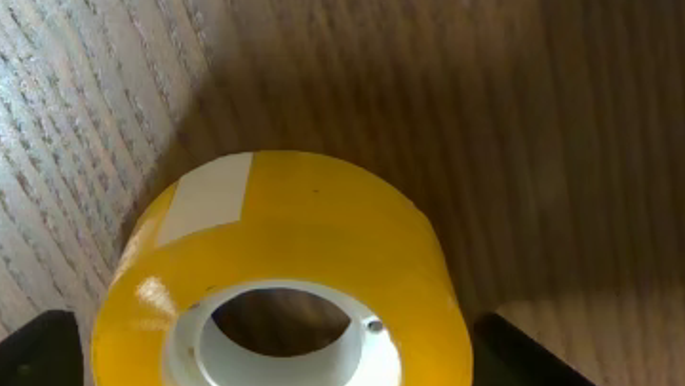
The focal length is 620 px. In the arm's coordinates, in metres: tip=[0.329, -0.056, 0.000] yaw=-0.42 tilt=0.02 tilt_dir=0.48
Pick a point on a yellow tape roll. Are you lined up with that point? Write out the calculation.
Yellow tape roll: at (280, 219)
Where the gripper would land: (259, 295)
Offset right in the picture ≈ 0.003 m
Offset up in the picture ≈ 0.028 m
Picture right, in the arm's axes = (cos(yaw), sin(yaw)) = (cos(-0.42), sin(-0.42)) = (0.913, -0.408)
Picture up, in the arm's axes = (-sin(yaw), cos(yaw)) = (0.408, 0.913)
Move = offset right × picture right + offset up × picture up = 0.003 × (0.913, -0.408) + 0.028 × (0.408, 0.913) = (0.014, 0.024) m
Goal = tip + move = (0.329, -0.056) + (0.014, 0.024) = (0.343, -0.032) m
Distance to move = √(0.014² + 0.024²) = 0.028 m
Lined up (within 0.02 m)? 0.028 ≥ 0.02, so no
